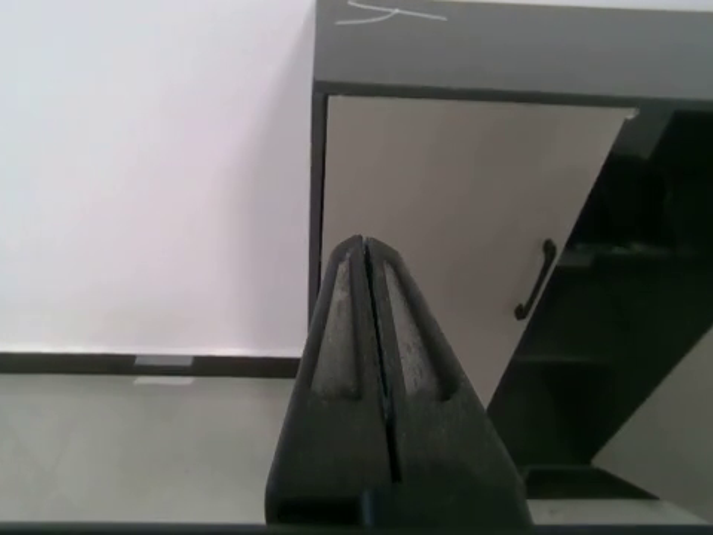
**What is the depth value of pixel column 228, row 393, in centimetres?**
79.9 cm.

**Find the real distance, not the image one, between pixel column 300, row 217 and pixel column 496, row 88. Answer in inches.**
14.2 in.

